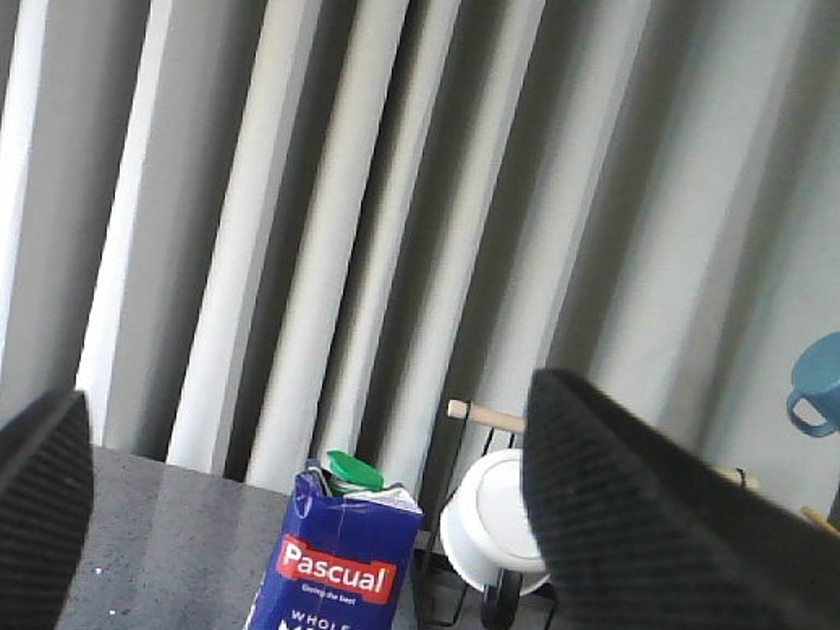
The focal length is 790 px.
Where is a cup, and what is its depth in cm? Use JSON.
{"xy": [486, 528], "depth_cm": 56.5}
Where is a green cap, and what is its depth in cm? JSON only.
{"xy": [348, 468], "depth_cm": 42.7}
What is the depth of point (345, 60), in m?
0.725
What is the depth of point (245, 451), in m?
0.832
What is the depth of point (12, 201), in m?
0.761
